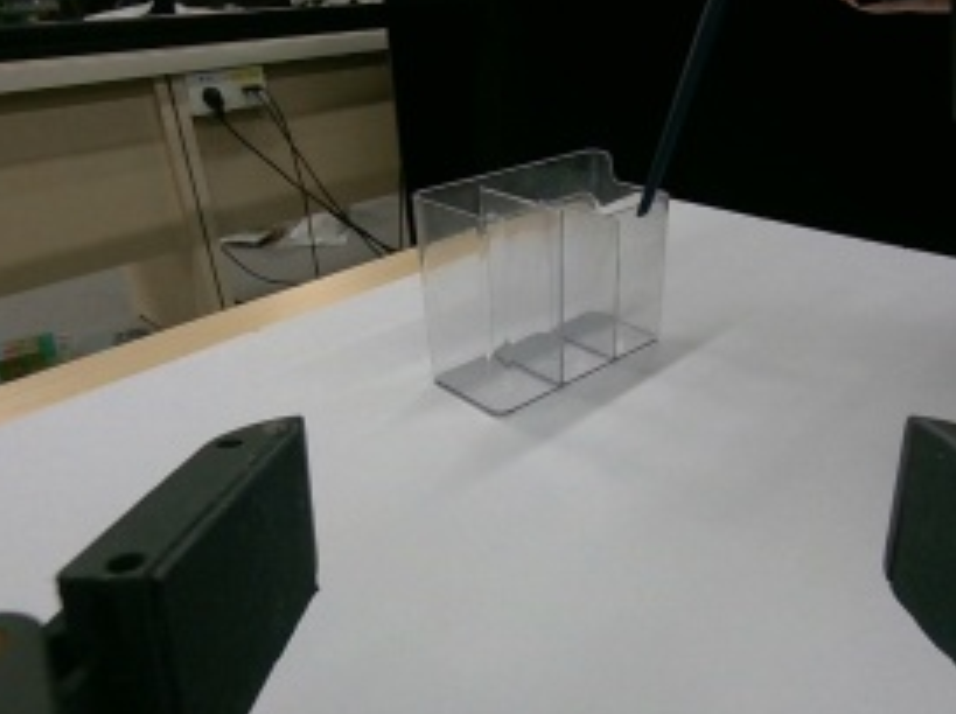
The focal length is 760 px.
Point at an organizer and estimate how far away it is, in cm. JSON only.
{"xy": [544, 274], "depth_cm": 35.5}
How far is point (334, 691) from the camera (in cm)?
23.6
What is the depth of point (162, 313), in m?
1.967
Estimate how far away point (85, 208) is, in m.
1.485
